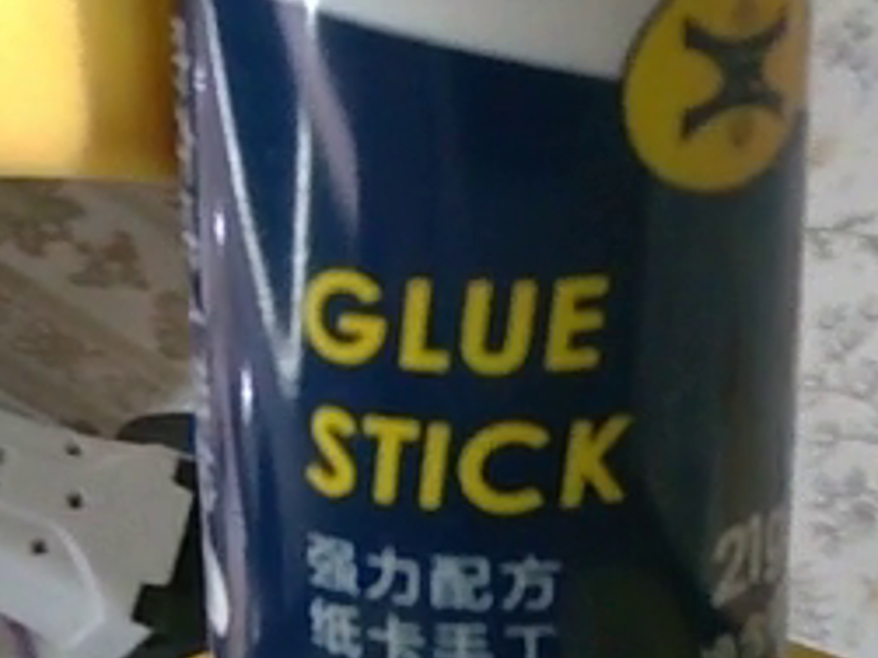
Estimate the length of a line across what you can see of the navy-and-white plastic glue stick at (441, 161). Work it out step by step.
Actual span ≈ 2.4 cm
Endpoints: (187, 161), (802, 161)
Apparent span = 802 - 187 = 615 px
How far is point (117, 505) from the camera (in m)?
0.449
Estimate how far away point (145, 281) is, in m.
0.804
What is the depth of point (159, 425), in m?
0.715
